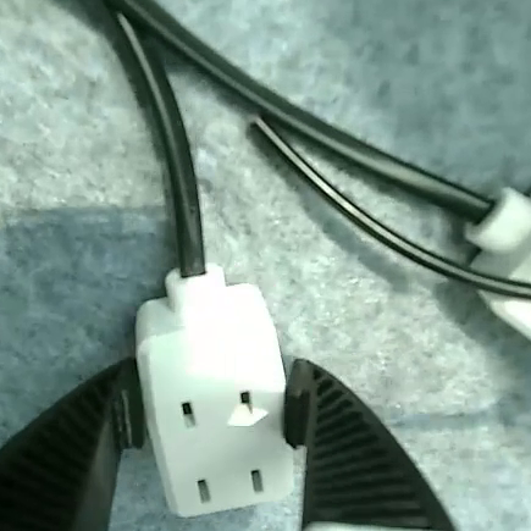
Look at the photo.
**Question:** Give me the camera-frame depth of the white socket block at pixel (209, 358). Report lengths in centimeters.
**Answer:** The camera is 10.7 cm from the white socket block at pixel (209, 358).

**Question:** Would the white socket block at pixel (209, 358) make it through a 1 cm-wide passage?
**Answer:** Nope

